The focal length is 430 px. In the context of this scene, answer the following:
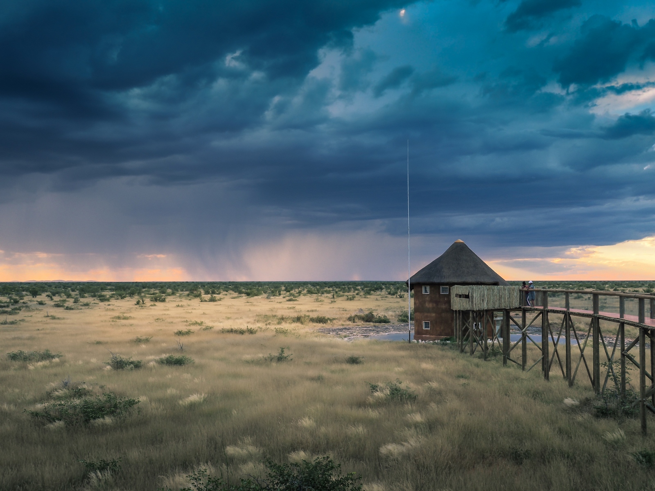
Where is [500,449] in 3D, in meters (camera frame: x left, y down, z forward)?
(-3.96, 4.68, 9.73)

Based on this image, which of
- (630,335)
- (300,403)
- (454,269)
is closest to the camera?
(300,403)

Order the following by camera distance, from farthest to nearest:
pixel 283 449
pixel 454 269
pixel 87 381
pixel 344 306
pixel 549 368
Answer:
1. pixel 344 306
2. pixel 454 269
3. pixel 549 368
4. pixel 87 381
5. pixel 283 449

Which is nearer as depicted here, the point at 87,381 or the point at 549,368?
the point at 87,381

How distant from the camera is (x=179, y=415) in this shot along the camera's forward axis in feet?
40.6

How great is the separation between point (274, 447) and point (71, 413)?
20.2 feet

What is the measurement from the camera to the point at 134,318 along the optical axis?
40.3 metres

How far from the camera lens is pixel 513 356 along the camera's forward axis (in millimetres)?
25531

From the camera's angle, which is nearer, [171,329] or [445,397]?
[445,397]

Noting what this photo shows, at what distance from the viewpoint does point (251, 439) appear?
10.2m

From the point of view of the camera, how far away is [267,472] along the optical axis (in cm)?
834

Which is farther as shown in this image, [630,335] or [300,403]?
[630,335]

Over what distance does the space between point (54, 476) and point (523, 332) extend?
20.6m

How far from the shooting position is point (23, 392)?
14.7 m

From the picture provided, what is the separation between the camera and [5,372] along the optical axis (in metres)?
18.1

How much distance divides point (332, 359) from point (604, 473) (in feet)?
49.5

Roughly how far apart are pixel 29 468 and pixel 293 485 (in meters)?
5.55

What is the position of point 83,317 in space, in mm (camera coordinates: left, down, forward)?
(23159, 6814, 40375)

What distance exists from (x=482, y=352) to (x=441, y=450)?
17.8m

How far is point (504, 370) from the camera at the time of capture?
20.1m

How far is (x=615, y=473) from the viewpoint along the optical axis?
333 inches

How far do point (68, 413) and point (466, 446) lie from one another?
10.5 meters

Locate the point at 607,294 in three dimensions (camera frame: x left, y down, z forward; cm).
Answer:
(-992, 175, 1509)
